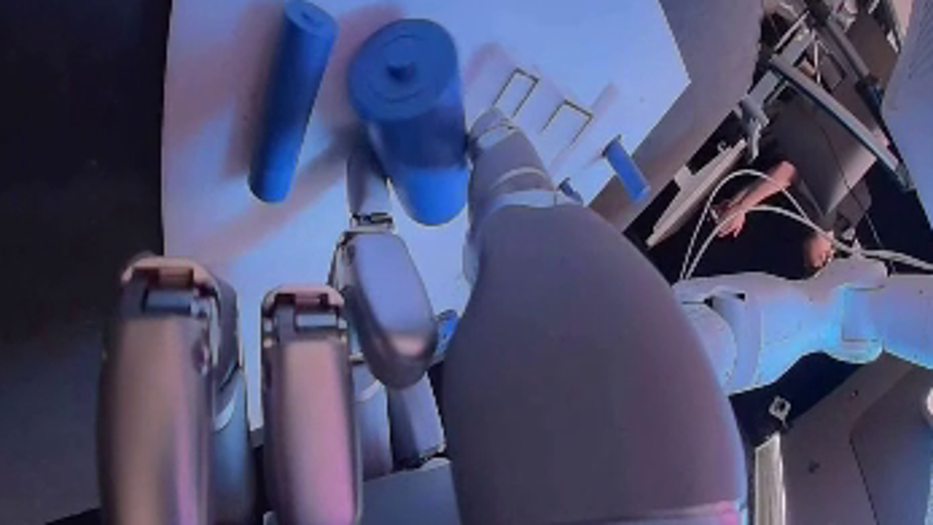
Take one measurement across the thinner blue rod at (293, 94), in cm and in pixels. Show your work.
Real span ≈ 5.0 cm
Edge pixels: (269, 203), (314, 3)
Span in pixels = √((314 - 269)² + (203 - 3)²) = 205 px
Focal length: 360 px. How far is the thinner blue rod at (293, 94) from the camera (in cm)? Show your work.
Depth = focal length · real span / span in pixels = 360 · 5.0 / 205 = 8.8 cm
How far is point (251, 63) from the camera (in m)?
0.087
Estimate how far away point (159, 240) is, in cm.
10.8
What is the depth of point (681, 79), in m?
0.280
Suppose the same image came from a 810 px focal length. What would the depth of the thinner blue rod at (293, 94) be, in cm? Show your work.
Depth = focal length · real span / span in pixels = 810 · 5.0 / 205 = 19.8 cm
